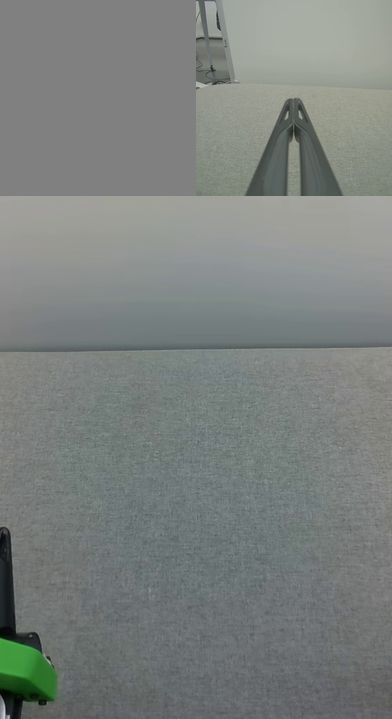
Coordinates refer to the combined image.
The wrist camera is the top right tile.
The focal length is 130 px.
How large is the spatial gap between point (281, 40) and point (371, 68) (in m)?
0.415

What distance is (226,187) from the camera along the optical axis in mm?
184

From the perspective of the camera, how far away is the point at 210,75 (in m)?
1.317

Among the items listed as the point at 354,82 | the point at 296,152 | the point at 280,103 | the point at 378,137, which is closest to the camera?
the point at 296,152

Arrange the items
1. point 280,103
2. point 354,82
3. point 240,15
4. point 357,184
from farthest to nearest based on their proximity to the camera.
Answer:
point 354,82 > point 240,15 > point 280,103 > point 357,184

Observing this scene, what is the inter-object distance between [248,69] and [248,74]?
1.07 inches

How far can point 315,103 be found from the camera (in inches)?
14.07

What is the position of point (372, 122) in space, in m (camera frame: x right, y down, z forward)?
(0.178, 0.056, 0.308)

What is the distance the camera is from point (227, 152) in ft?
0.748

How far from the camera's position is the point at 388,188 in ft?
0.641

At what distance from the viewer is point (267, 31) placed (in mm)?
487

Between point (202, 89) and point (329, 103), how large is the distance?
40.0 cm

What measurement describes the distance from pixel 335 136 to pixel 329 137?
1.2cm

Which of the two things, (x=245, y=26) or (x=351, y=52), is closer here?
(x=245, y=26)

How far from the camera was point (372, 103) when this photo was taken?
375 millimetres

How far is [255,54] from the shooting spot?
531 millimetres

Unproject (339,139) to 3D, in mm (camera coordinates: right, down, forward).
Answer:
(85, 79, 256)

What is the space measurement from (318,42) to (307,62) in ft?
0.304

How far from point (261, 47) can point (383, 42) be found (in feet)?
1.610

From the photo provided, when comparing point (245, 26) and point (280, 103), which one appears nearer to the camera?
point (280, 103)

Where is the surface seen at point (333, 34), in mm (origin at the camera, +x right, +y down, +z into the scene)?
(153, -247, 507)

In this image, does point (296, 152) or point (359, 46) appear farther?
point (359, 46)

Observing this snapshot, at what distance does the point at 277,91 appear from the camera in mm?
410
